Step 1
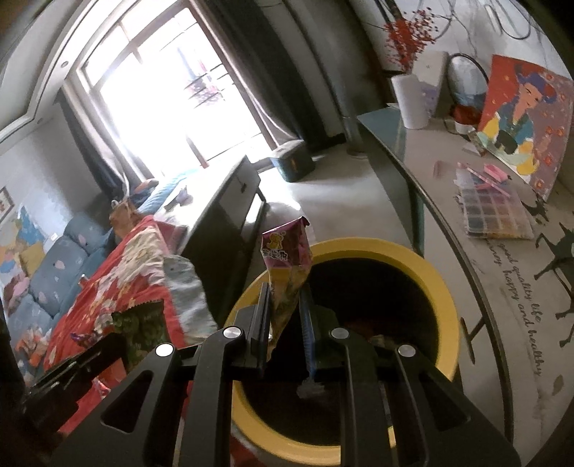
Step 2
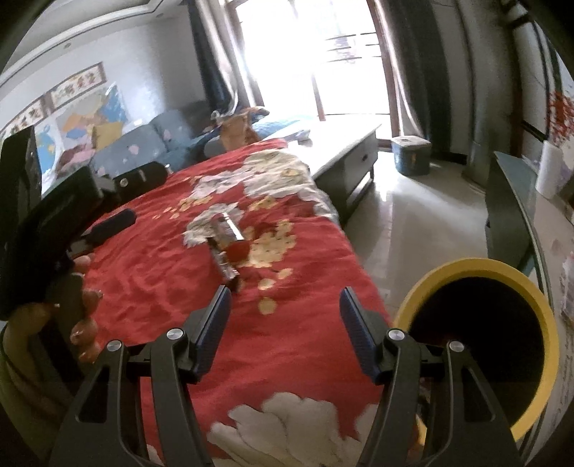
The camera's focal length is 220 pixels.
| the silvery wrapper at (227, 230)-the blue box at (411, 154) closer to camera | silvery wrapper |
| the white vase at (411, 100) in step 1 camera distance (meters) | 0.55 |
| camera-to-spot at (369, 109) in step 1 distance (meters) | 1.32 |
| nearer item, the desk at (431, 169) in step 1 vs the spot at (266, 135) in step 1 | desk at (431, 169) in step 1 |
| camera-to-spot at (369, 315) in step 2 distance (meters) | 0.09 |
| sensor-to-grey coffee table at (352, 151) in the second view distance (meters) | 1.00 |
